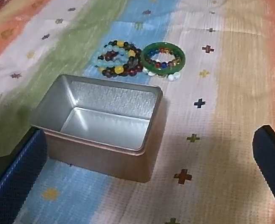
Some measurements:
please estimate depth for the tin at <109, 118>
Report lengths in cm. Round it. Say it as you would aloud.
thirty-six centimetres

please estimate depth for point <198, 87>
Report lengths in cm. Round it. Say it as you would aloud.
thirty-eight centimetres

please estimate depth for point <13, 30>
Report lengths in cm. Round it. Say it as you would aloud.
fifty-five centimetres

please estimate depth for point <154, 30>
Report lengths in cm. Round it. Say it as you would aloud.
forty-eight centimetres

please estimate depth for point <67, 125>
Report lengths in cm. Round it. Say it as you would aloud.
thirty-six centimetres

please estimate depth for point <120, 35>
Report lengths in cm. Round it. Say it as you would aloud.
forty-eight centimetres

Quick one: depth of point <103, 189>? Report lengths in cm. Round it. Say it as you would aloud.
twenty-nine centimetres

